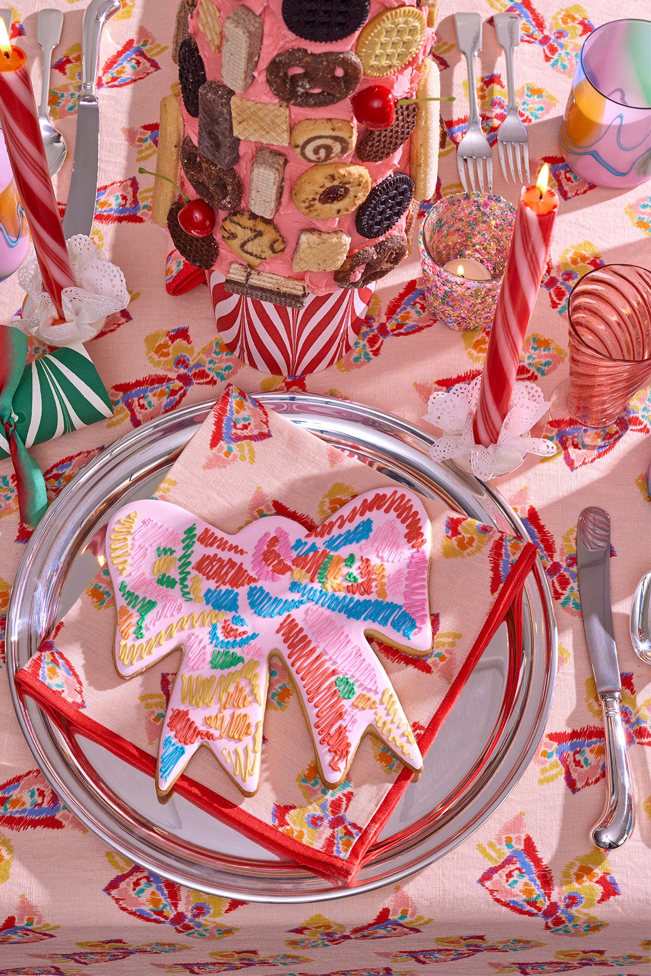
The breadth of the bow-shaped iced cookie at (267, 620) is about 7.5in.
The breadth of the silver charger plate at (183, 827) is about 13.4in.
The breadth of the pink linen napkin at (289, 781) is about 9.4in.
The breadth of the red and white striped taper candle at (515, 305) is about 0.8in.
